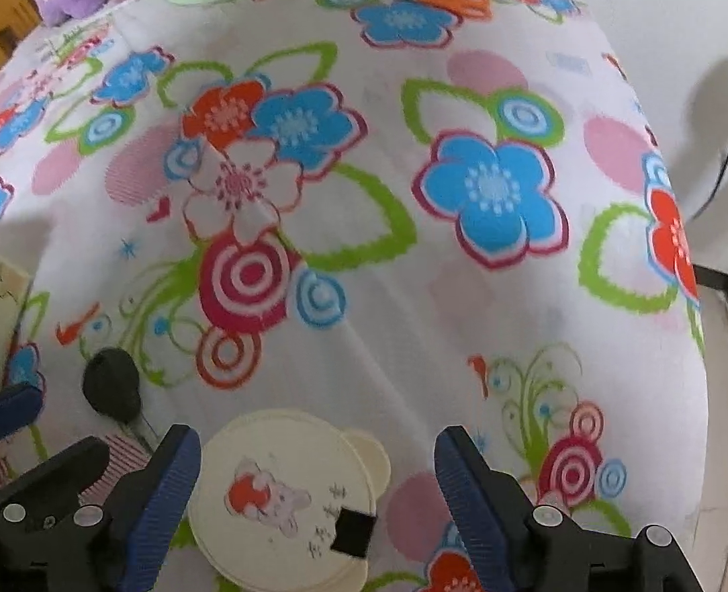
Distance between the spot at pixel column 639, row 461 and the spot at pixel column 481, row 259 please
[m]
~0.118 m

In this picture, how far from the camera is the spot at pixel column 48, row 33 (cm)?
~35.1 cm

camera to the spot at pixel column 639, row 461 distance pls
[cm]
~14.3 cm

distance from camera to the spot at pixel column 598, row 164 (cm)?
~20.4 cm

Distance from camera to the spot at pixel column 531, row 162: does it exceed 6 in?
yes

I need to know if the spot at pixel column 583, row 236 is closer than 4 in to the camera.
no

